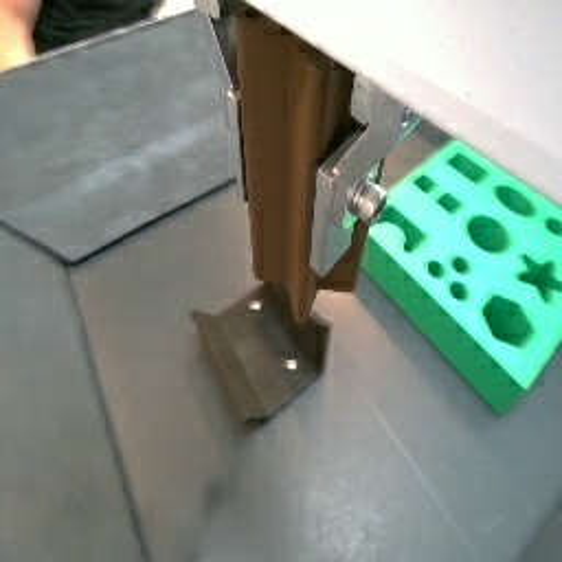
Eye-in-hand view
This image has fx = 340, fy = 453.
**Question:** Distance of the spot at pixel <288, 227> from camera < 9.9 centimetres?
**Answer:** no

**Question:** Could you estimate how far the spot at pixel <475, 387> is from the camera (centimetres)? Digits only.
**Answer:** 37.8

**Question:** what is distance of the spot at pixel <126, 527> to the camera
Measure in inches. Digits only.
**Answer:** 12.0

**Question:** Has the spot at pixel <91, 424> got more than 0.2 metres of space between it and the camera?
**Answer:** yes

